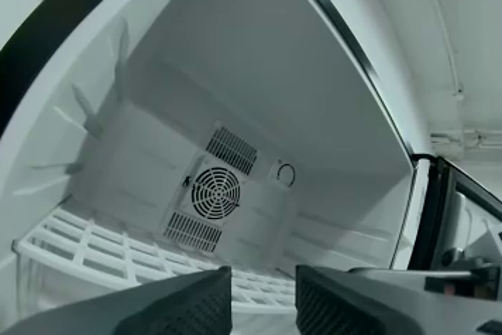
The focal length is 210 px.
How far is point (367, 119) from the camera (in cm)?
24.2
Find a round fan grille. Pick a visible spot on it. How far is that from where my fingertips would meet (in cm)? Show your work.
Where the fingertips would meet: pixel (279, 260), depth ≈ 11.0 cm
Round fan grille: pixel (215, 190), depth ≈ 32.4 cm
Forward = object depth - fingertip depth = 32.4 - 11.0 = 21.4 cm
Right of the fingertips ≈ -8.4 cm
Down from the fingertips ≈ -1.0 cm
Distance = √(forward² + right² + down²) = √(21.4² + (-8.4)² + (-1.0)²) = 23.0 cm
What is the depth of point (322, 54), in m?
0.185
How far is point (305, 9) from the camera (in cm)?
14.9
